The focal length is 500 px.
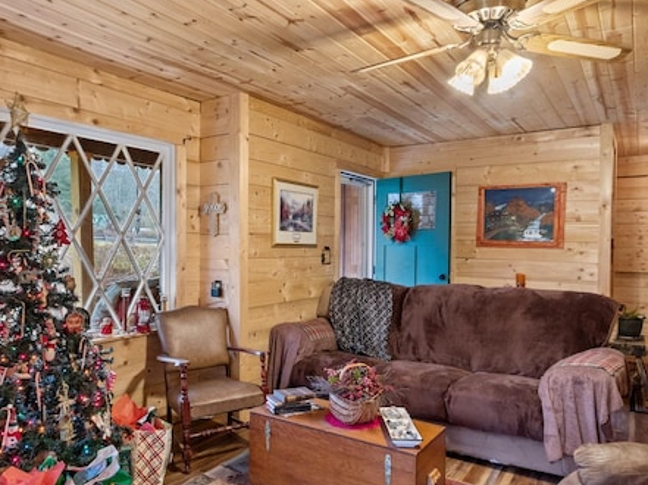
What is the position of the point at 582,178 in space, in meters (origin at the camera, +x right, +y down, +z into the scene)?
(2.29, -0.58, 4.58)

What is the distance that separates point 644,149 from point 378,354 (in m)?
4.22

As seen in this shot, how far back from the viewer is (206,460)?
3036 millimetres

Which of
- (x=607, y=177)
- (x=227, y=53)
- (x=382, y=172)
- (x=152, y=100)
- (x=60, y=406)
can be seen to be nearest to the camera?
(x=60, y=406)

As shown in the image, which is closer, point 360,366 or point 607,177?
point 360,366

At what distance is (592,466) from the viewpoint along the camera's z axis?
1783 mm

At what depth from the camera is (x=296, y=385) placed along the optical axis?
371cm

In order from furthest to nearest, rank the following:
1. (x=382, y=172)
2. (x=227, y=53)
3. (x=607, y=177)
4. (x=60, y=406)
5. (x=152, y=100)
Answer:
(x=382, y=172) → (x=607, y=177) → (x=152, y=100) → (x=227, y=53) → (x=60, y=406)

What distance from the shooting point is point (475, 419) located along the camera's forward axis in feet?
9.95

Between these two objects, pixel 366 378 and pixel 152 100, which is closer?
pixel 366 378

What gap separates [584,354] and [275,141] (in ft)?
8.38

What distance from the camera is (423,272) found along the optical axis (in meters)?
5.20

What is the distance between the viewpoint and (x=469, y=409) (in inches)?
120

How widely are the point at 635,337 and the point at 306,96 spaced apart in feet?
12.2

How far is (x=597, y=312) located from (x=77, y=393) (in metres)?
3.15

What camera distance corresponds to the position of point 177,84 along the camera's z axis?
3.34m

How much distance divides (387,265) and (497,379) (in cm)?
231

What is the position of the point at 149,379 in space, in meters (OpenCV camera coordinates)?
(-1.21, 0.95, 3.42)

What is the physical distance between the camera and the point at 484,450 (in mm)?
3102

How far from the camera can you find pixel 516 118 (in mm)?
4312

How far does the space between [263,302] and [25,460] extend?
1972 millimetres

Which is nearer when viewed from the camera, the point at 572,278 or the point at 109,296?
the point at 109,296

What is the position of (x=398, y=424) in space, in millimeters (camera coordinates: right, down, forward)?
(350, 859, 2434)
